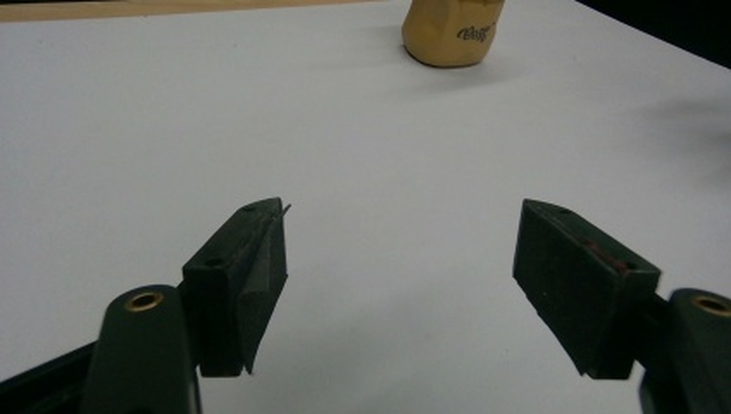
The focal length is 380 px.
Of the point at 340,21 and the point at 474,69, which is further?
the point at 340,21

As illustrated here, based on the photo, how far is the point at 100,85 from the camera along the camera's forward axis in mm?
256

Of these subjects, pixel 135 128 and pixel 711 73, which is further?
pixel 711 73

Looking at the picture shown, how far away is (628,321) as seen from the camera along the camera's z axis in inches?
2.72

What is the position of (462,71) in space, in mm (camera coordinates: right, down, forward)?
(91, -127, 350)

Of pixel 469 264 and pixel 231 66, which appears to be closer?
pixel 469 264

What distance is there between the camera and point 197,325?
7.0 centimetres

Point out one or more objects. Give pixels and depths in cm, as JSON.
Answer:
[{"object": "cup", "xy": [452, 30], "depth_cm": 31.8}]

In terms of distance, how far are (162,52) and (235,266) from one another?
298 mm

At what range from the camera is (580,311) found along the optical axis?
77mm

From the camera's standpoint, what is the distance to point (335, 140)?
0.251 metres

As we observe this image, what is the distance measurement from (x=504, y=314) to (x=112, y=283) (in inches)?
6.94

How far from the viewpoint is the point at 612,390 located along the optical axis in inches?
6.29

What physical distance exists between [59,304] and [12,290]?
2.0 centimetres

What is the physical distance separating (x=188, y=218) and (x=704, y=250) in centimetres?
30.2

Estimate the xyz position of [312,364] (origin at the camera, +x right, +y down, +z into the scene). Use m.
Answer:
(-0.021, 0.063, 0.149)

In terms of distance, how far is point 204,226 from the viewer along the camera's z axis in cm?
18.7

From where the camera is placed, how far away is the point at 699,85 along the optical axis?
0.405 meters
